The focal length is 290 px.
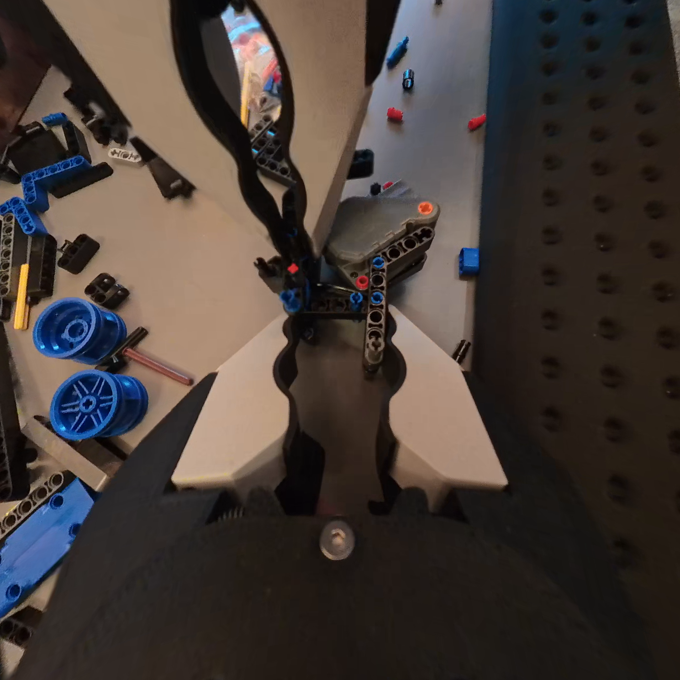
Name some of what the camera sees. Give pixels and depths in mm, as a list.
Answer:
- dark perforated panel (589, 257): 134 mm

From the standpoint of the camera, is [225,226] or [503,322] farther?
[225,226]

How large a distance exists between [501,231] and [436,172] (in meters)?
0.059

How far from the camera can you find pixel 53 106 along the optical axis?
0.662 feet

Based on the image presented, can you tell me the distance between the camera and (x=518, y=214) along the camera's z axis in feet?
0.474

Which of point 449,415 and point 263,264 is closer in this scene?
point 449,415

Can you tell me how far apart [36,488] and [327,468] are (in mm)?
142

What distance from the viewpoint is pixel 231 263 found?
0.541 feet

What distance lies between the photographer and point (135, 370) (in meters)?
0.151

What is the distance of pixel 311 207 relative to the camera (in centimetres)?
10.2

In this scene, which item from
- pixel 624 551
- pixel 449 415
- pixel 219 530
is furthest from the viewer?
pixel 624 551

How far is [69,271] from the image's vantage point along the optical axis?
6.46 inches

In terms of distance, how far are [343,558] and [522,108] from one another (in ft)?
0.736

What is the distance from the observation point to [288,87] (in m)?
0.072

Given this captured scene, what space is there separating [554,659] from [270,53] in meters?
0.298

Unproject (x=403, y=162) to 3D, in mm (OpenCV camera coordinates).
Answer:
(39, -109, 177)

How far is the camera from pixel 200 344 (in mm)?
153

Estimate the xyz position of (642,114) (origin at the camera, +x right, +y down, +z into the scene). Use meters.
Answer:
(0.162, -0.120, 0.153)
